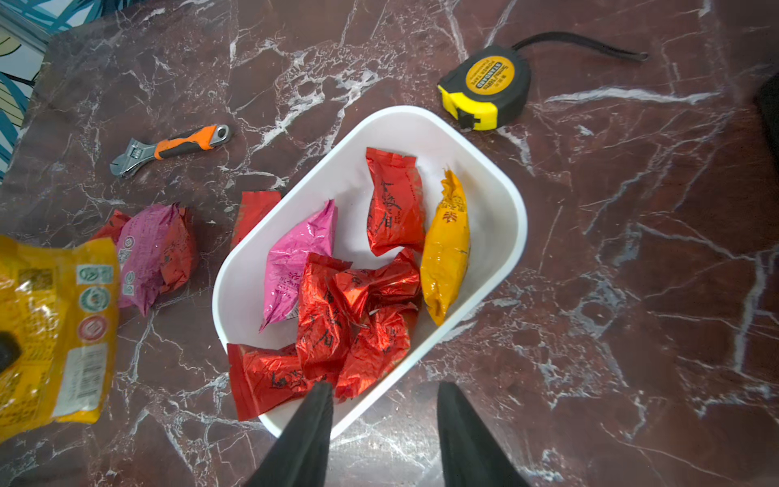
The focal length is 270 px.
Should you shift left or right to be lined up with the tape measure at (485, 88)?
right

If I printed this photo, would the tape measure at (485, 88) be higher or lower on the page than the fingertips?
higher

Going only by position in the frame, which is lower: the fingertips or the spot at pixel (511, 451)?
the spot at pixel (511, 451)

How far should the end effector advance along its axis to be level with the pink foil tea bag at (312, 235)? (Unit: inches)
5.8 in

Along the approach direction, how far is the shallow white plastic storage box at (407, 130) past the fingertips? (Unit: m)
0.195 m

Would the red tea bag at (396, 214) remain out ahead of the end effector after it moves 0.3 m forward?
no

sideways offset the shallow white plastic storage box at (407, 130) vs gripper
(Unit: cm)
right by 1.9 cm

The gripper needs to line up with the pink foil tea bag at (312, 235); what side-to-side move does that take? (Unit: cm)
left by 6.2 cm

